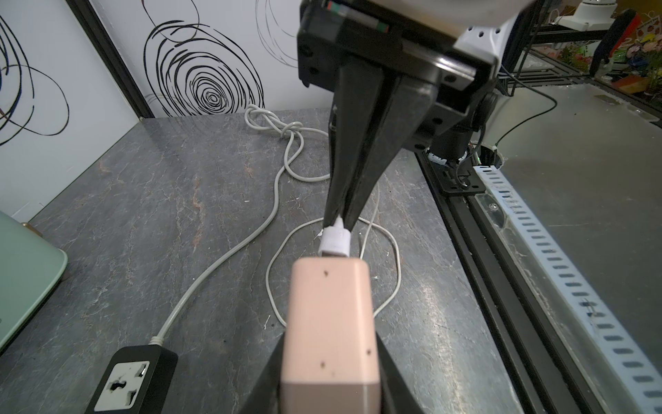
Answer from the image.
* **distance camera to the spot at pixel <588, 114>:** 20.8 in
* **depth reading for the spot at pixel <377, 65>:** 4.3 in
* **camera range to the spot at pixel <531, 191>:** 14.9 in
* **more distant of the spot at pixel <302, 50> / the spot at pixel <271, 212>:** the spot at pixel <271, 212>
